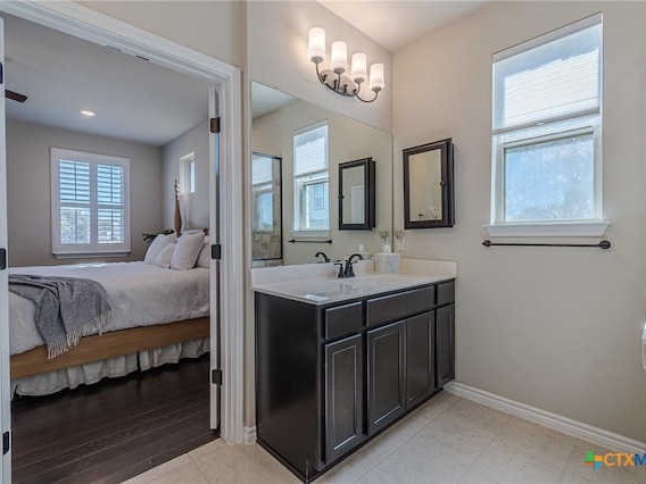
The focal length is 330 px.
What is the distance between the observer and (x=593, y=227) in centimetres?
196

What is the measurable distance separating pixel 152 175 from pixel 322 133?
4.46 m

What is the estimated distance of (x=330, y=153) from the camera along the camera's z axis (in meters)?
2.56

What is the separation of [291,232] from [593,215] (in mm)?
1872

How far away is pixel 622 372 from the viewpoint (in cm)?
191

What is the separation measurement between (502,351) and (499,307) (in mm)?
315

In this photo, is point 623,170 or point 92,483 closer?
point 92,483

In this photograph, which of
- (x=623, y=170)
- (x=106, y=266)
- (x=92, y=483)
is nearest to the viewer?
(x=92, y=483)

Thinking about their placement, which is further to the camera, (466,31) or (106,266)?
(106,266)

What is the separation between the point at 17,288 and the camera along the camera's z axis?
2343mm

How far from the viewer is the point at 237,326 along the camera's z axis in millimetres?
1923

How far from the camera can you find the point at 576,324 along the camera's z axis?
6.78 feet

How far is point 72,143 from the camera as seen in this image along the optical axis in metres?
4.93

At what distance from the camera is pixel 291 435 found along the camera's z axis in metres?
1.72

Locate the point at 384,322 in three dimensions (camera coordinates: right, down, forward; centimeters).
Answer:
(37, 48, 195)

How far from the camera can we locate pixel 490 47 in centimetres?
239

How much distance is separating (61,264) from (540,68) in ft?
20.4

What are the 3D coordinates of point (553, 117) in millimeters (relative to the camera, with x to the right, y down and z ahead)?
(1476, -799, 2128)

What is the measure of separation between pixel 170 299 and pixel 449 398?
2.53m

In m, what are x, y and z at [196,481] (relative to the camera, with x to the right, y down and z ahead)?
(-0.64, 1.20, 1.62)

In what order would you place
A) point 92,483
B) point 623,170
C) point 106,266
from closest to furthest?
point 92,483
point 623,170
point 106,266

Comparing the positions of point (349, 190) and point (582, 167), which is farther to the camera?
point (349, 190)

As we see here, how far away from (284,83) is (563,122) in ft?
5.87
